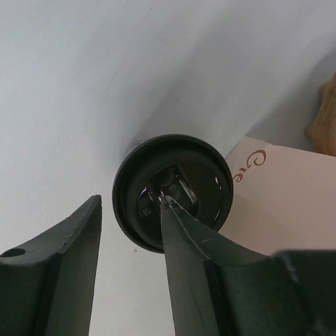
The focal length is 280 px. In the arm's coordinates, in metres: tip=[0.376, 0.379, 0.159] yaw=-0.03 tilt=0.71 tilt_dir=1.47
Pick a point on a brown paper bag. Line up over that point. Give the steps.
Brown paper bag: pixel (297, 192)
Spot straight below the gripper: (128, 188)
Error right in the picture ≈ 0.117 m
Error up in the picture ≈ -0.006 m
Picture right, in the arm's axes = (cos(yaw), sin(yaw)) = (cos(-0.03), sin(-0.03)) = (1.000, -0.030)
Picture up, in the arm's axes = (-sin(yaw), cos(yaw)) = (0.030, 1.000)
Move = error right × picture right + error up × picture up = 0.117 × (1.000, -0.030) + (-0.006) × (0.030, 1.000) = (0.117, -0.010) m
Goal = tip + move = (0.376, 0.379) + (0.117, -0.010) = (0.493, 0.369) m
Distance to move = √(0.117² + (-0.010)²) = 0.117 m
Lined up to begin with (within 0.02 m)? 0.117 ≥ 0.02, so no
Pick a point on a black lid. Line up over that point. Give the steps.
Black lid: pixel (185, 178)
Spot straight below the gripper: (128, 188)
Error right in the picture ≈ 0.038 m
Error up in the picture ≈ 0.004 m
Picture right, in the arm's axes = (cos(yaw), sin(yaw)) = (cos(-0.03), sin(-0.03)) = (1.000, -0.030)
Picture up, in the arm's axes = (-sin(yaw), cos(yaw)) = (0.030, 1.000)
Move = error right × picture right + error up × picture up = 0.038 × (1.000, -0.030) + 0.004 × (0.030, 1.000) = (0.038, 0.003) m
Goal = tip + move = (0.376, 0.379) + (0.038, 0.003) = (0.414, 0.382) m
Distance to move = √(0.038² + 0.003²) = 0.038 m
Lined up to begin with (within 0.02 m)? 0.038 ≥ 0.02, so no
